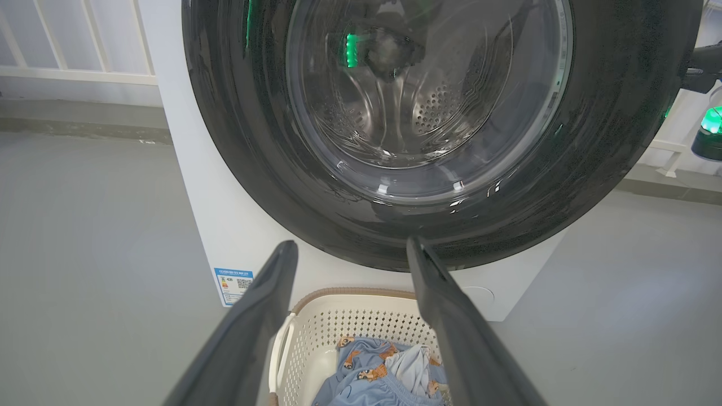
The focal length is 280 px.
Question: does the spot at (x=504, y=281) exceed 200 mm in distance from the camera
Write 1 for yes and 0 for no.
Answer: 1

Question: Please report the distance between the lens and the spot at (x=334, y=163).
Answer: 367 mm.

Question: What's the distance from my viewpoint to the spot at (x=648, y=225)?
Answer: 973 mm.

